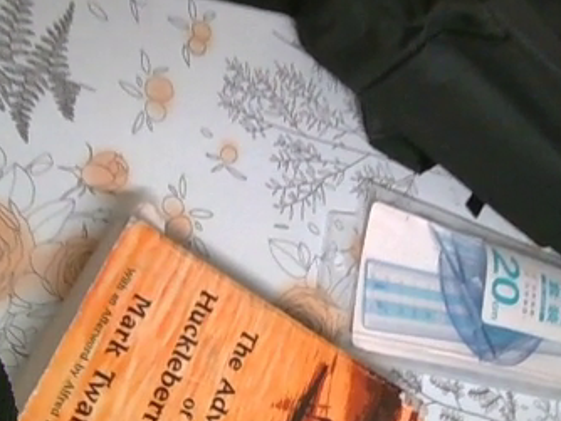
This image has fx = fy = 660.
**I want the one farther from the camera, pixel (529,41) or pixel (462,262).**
pixel (462,262)

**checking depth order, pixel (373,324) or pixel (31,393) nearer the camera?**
pixel (31,393)

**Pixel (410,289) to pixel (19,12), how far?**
approximately 23.1 cm

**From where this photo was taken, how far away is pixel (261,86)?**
approximately 31.5 cm

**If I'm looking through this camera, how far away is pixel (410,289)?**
approximately 35.2 cm

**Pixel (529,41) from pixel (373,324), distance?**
approximately 16.0 cm

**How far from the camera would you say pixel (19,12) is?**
approximately 25.5 cm

